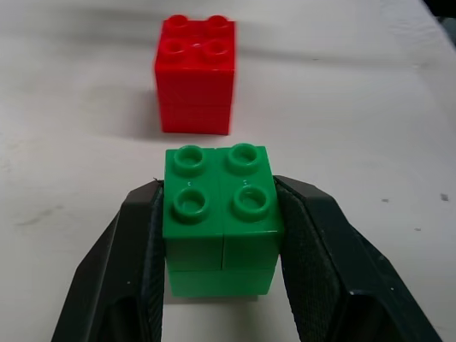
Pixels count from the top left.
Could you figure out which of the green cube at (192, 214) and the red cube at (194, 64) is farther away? The red cube
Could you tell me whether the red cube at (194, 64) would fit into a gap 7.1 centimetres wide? Yes
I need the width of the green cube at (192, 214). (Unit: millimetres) 15 millimetres
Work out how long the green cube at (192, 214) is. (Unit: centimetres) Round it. 4 centimetres
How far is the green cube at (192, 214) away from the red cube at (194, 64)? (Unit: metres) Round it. 0.07 metres
